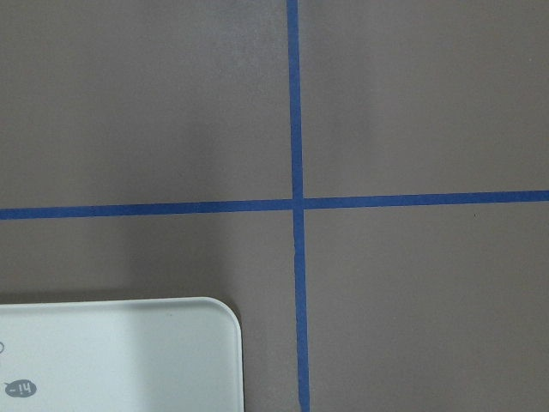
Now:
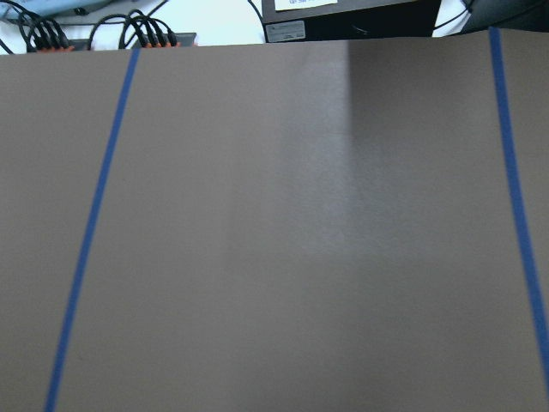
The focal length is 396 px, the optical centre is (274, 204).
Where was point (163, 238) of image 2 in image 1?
out of view
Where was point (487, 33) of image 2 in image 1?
out of view
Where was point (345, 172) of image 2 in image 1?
out of view
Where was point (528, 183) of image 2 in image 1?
out of view
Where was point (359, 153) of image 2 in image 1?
out of view
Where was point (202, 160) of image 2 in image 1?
out of view
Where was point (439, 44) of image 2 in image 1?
out of view
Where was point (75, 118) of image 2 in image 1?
out of view
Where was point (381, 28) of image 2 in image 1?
out of view
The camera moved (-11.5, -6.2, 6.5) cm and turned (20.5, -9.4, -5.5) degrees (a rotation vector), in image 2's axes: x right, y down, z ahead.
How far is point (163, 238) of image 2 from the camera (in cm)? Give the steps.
Match in image 1: out of view, so can't triangulate
Estimated depth ≈ 37.8 cm
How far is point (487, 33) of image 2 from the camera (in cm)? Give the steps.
Match in image 1: out of view, so can't triangulate
Estimated depth ≈ 41.4 cm
